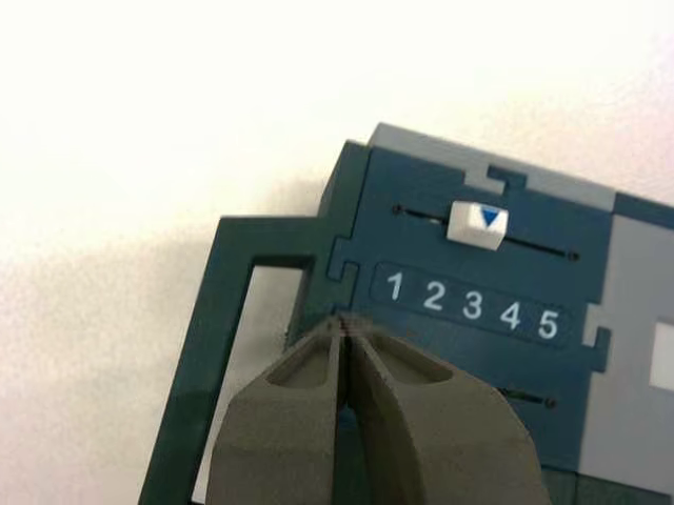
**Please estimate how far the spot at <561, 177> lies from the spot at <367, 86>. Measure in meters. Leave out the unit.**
0.133

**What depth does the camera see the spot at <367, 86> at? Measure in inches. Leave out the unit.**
10.7

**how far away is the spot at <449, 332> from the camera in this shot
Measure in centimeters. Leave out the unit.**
16.6

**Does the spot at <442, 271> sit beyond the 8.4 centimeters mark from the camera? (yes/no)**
Yes.

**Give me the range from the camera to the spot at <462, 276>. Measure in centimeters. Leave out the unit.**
17.0

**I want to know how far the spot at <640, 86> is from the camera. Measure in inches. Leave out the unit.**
11.9

